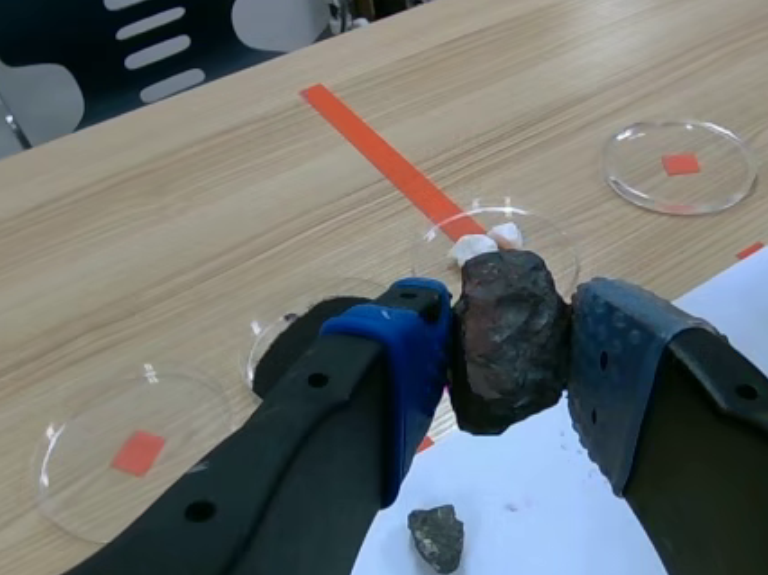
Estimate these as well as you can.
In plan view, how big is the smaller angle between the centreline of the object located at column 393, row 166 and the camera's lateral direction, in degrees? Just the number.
58
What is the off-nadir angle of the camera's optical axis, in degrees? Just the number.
45
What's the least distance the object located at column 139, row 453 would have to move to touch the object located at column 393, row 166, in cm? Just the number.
19.4
